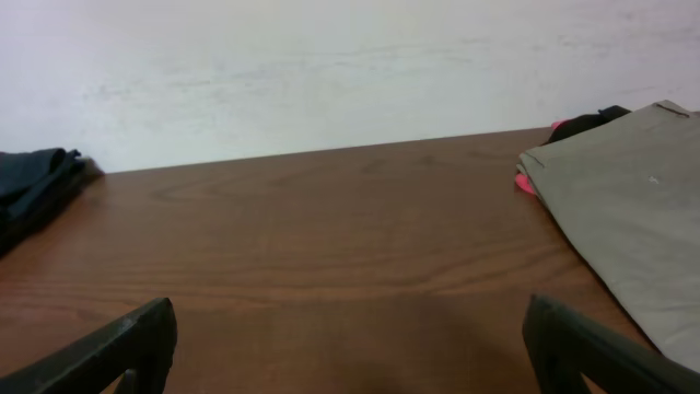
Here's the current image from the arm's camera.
Operator: Is the fabric @ [616, 180] positioned less than 20 cm from the arm's fingertips?
Robot: nope
